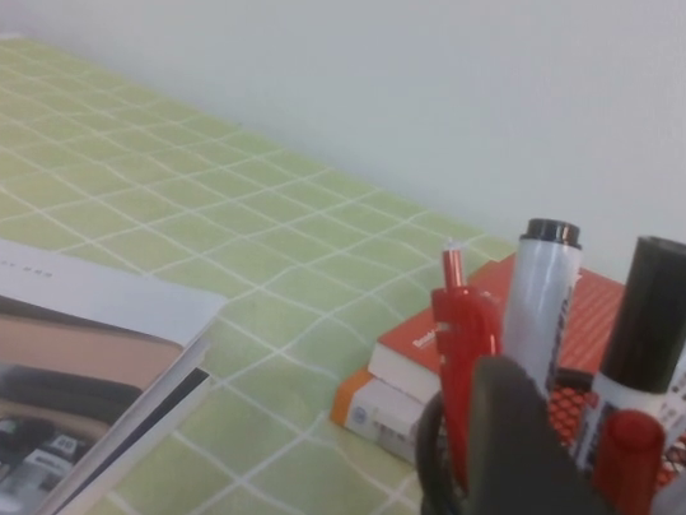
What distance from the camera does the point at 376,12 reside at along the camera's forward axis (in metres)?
0.567

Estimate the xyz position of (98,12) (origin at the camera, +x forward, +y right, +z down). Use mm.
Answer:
(744, -236, -237)

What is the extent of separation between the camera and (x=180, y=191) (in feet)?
1.720

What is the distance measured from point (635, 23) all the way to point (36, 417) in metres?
0.397

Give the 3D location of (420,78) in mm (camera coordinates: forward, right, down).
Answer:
(563, 56, -130)

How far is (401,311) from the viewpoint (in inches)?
16.72

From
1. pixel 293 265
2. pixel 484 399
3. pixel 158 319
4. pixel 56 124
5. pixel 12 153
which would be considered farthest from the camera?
pixel 56 124

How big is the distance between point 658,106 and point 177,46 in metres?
0.418

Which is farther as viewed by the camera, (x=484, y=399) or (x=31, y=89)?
(x=31, y=89)

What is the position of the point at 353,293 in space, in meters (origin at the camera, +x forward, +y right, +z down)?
(0.434, 0.006, 0.021)

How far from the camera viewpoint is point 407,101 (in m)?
0.576

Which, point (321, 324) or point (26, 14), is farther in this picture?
point (26, 14)

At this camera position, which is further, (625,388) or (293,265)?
(293,265)

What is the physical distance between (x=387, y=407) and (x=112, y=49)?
56.4 centimetres

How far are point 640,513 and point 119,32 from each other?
71.7 cm

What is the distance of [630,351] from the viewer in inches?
6.52

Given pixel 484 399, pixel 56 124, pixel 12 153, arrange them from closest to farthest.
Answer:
1. pixel 484 399
2. pixel 12 153
3. pixel 56 124

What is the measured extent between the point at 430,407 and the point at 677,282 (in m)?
0.061

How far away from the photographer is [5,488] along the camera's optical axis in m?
0.228

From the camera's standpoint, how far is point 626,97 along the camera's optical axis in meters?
0.485

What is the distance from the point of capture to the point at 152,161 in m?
0.566

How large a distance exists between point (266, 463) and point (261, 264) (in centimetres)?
17.0

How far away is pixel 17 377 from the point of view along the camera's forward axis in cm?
27.5
